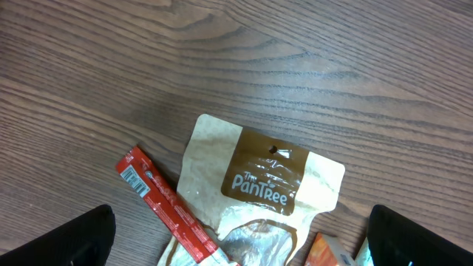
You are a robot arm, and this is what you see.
Q1. Should a hand pushing the slim red packet located at [137, 170] toward the gripper rest on its left side, camera's view?
A: yes
B: no
A1. A: yes

Q2. Suppose the robot picks up the slim red packet located at [137, 170], then the brown-and-white Pantree pouch. Which way does its hand move between the picks, right or left?
A: left
B: right
A2. B: right

